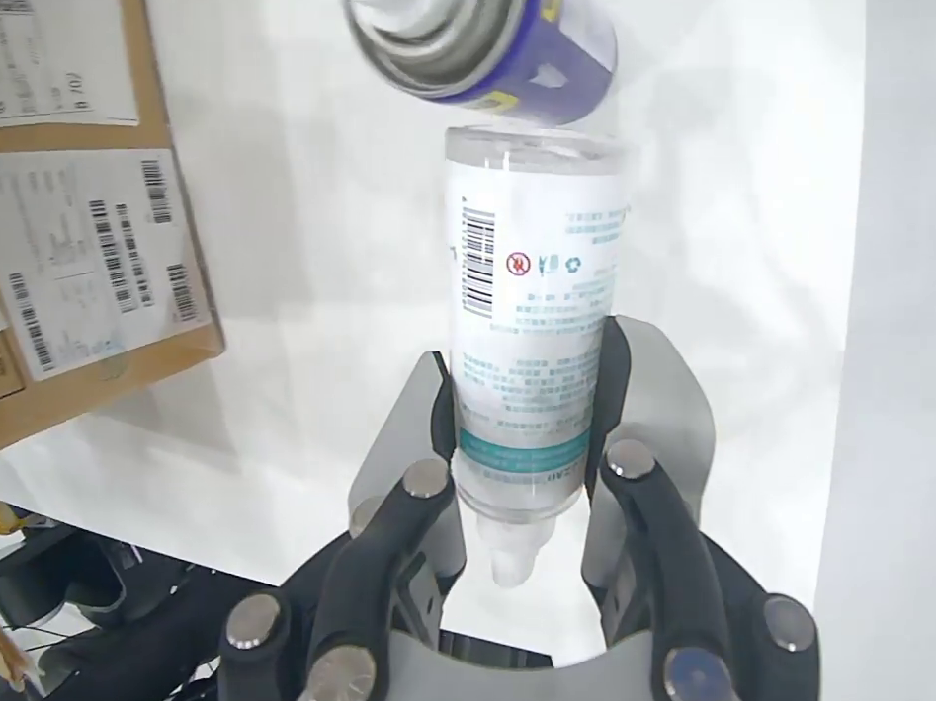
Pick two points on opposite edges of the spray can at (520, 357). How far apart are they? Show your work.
True size ≈ 3.0 cm
Edges: (452, 357), (598, 357)
Size in pixels = 598 − 452 = 146 px
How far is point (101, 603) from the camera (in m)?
1.191
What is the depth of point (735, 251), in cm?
18.0
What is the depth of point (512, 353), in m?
0.092
